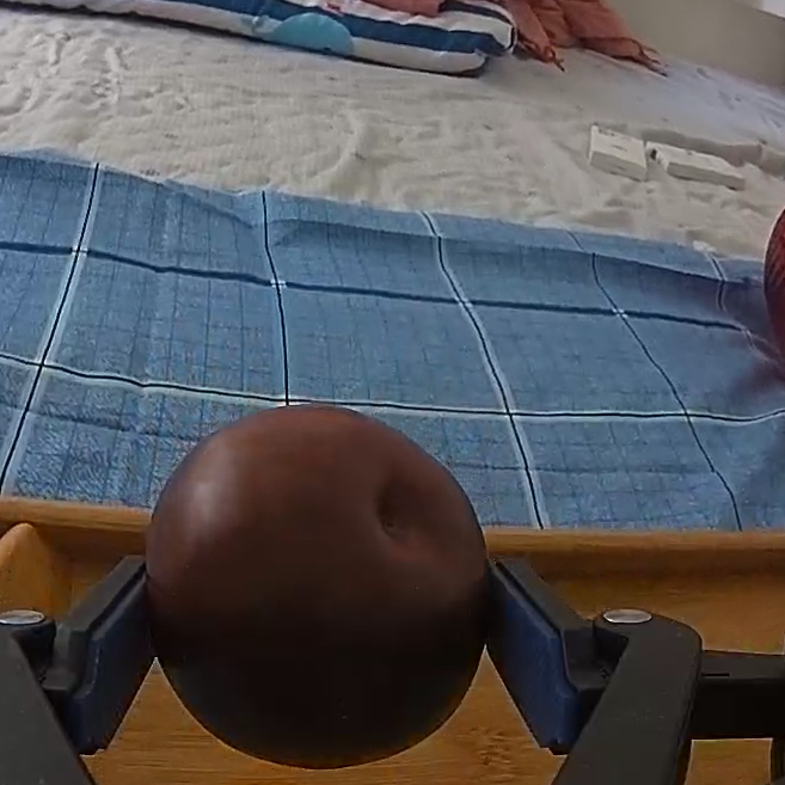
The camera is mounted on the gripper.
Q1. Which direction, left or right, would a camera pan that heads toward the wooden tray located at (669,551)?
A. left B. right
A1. B

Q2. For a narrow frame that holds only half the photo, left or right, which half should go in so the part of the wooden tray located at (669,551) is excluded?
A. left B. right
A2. A

